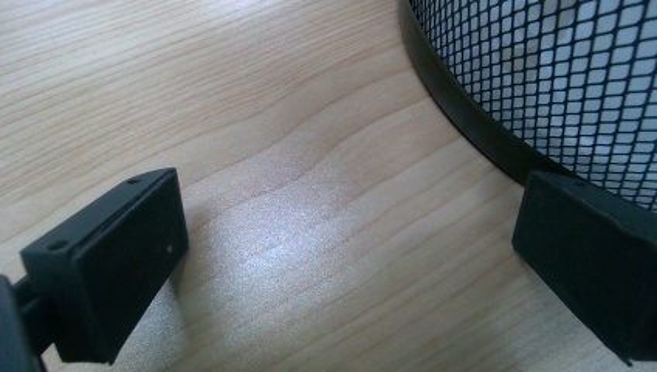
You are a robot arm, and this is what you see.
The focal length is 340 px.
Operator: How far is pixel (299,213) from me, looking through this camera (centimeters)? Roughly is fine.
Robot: 11cm
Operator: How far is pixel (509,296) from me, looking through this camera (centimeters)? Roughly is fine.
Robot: 11cm
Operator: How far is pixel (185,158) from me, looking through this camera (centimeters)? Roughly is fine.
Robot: 12cm
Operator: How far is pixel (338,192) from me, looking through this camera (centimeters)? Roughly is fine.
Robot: 12cm
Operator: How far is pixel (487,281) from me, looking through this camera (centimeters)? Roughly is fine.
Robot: 11cm
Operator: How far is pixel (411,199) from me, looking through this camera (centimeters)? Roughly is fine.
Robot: 12cm
